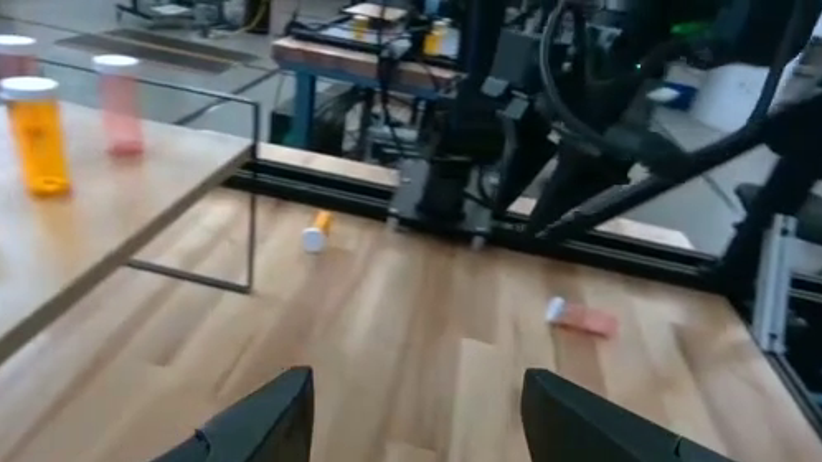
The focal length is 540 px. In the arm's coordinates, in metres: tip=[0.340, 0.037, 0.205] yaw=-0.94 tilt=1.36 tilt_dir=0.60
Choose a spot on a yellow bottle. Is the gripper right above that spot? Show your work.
Yellow bottle: at (25, 91)
Where the gripper would land: below the image
Gap right in the image: about -0.198 m
Gap up in the image: about 0.212 m
Image right, in the arm's axes = (cos(yaw), sin(yaw)) = (cos(-0.94), sin(-0.94)) = (0.590, -0.808)
Image up, in the arm's axes = (-sin(yaw), cos(yaw)) = (0.808, 0.590)
Move = gap right * image right + gap up * image up = -0.198 * (0.590, -0.808) + 0.212 * (0.808, 0.590) = (0.054, 0.285) m
Goal = tip + move = (0.340, 0.037) + (0.054, 0.285) = (0.394, 0.322) m
Length of the move = sqrt(0.054^2 + 0.285^2) = 0.290 m
Lined up (within 0.02 m)? 0.290 >= 0.02, so no
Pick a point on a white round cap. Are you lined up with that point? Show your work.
White round cap: at (4, 43)
Where the gripper would land: below the image
Gap right in the image: about -0.259 m
Gap up in the image: about 0.300 m
Image right, in the arm's axes = (cos(yaw), sin(yaw)) = (cos(-0.94), sin(-0.94)) = (0.590, -0.808)
Image up, in the arm's axes = (-sin(yaw), cos(yaw)) = (0.808, 0.590)
Move = gap right * image right + gap up * image up = -0.259 * (0.590, -0.808) + 0.300 * (0.808, 0.590) = (0.090, 0.386) m
Goal = tip + move = (0.340, 0.037) + (0.090, 0.386) = (0.430, 0.423) m
Length of the move = sqrt(0.090^2 + 0.386^2) = 0.396 m
Lined up (within 0.02 m)? 0.396 >= 0.02, so no
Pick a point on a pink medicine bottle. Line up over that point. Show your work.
Pink medicine bottle: at (118, 66)
Where the gripper would land: below the image
Gap right in the image: about -0.182 m
Gap up in the image: about 0.289 m
Image right, in the arm's axes = (cos(yaw), sin(yaw)) = (cos(-0.94), sin(-0.94)) = (0.590, -0.808)
Image up, in the arm's axes = (-sin(yaw), cos(yaw)) = (0.808, 0.590)
Move = gap right * image right + gap up * image up = -0.182 * (0.590, -0.808) + 0.289 * (0.808, 0.590) = (0.126, 0.318) m
Goal = tip + move = (0.340, 0.037) + (0.126, 0.318) = (0.466, 0.355) m
Length of the move = sqrt(0.126^2 + 0.318^2) = 0.342 m
Already lined up (within 0.02 m)? 0.342 >= 0.02, so no
